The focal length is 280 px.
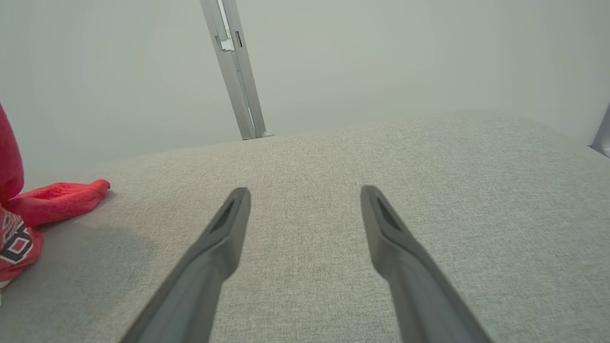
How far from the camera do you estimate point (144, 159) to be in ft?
1.39

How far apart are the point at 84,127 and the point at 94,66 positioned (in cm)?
18.3

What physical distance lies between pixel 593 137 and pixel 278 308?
107.1 centimetres

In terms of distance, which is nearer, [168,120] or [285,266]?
[285,266]

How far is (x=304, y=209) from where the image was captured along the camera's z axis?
0.27 metres

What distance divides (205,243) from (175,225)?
22.4 centimetres

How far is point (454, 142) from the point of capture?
350 millimetres

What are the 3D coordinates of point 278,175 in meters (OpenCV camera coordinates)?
(-0.032, 0.005, 0.329)

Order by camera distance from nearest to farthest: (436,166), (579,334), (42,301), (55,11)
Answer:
(579,334) < (42,301) < (436,166) < (55,11)

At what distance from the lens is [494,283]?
0.19 metres

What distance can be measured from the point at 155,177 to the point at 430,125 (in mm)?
386

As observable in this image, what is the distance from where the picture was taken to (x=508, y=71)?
644 millimetres

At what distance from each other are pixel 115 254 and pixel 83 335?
0.08 m

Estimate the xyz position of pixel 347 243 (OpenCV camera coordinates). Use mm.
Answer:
(35, 60, 233)

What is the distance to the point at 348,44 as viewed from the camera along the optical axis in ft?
1.99

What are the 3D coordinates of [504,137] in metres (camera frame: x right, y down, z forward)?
(0.246, -0.042, 0.349)

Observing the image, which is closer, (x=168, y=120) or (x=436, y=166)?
(x=436, y=166)

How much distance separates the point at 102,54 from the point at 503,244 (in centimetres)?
78.9

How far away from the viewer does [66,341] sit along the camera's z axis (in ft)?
0.62

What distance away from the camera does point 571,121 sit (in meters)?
0.76

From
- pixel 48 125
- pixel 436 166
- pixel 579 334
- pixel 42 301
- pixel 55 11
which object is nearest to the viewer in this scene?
pixel 579 334

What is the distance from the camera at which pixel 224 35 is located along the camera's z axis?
0.59 metres
